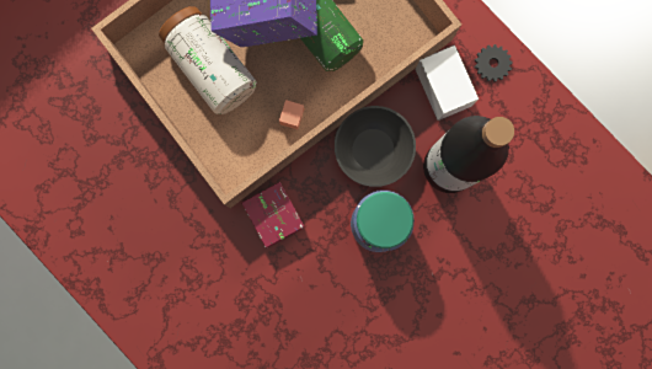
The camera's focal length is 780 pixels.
Q1. Tell me the distance from the viewpoint to the box at (263, 6). No need to be exact.
A1. 39 inches

Q2. Tell me the distance from the viewpoint to the block at (292, 115). No need to be exact.
A2. 43 inches

Q3. Tell me the distance from the viewpoint to the surface at (532, 185). No need to be exact.
A3. 44 inches

Q4. Tell me the distance from the viewpoint to the jar at (383, 222). No need to be exact.
A4. 40 inches

Q5. Tell me the distance from the viewpoint to the bottle at (469, 153). No need to be exact.
A5. 35 inches

Q6. Tell me the distance from the viewpoint to the surface at (272, 68). No need to be exact.
A6. 45 inches

